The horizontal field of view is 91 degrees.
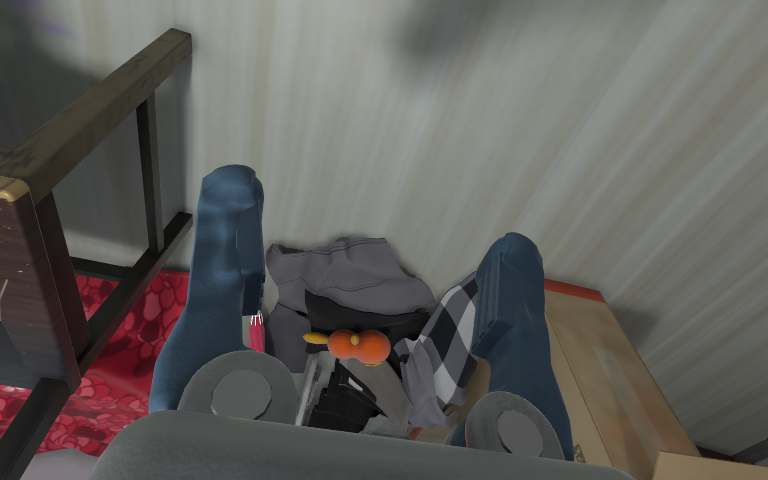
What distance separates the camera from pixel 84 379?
1005 mm

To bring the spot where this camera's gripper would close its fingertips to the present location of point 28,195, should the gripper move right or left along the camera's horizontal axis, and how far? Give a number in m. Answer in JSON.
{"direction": "left", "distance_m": 0.344}

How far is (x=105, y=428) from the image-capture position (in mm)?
1190

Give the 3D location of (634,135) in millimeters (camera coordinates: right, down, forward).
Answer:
(529, -221, 793)

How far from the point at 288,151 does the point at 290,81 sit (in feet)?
0.484

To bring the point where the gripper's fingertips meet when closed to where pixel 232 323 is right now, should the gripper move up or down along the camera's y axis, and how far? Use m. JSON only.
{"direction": "down", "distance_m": 0.021}

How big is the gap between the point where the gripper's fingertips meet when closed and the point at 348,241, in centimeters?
82.8

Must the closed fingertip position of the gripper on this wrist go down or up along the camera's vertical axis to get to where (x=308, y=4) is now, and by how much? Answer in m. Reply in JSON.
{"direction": "up", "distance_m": 0.400}

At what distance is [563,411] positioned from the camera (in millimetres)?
79

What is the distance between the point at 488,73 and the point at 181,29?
56.4 centimetres

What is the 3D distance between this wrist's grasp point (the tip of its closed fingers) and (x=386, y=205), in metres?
0.782

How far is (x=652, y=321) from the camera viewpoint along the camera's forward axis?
3.850ft

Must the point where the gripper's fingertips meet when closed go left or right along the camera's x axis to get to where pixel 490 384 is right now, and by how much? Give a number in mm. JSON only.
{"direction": "right", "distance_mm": 28}

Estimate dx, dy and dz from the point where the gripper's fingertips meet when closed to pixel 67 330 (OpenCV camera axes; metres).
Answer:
(-0.421, 0.125, 0.378)

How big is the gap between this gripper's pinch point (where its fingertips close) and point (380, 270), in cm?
86.3

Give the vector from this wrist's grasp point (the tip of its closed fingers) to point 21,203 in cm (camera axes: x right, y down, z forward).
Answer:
(-34.5, -3.1, 23.7)

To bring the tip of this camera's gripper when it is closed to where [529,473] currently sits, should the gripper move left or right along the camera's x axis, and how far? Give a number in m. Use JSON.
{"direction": "right", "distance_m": 0.021}

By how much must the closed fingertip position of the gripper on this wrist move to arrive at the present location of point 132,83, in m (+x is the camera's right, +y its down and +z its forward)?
(-0.345, -0.211, 0.395)

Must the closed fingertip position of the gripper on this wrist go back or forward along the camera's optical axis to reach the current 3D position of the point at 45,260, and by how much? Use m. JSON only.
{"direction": "forward", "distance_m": 0.294}

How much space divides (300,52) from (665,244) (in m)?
0.999
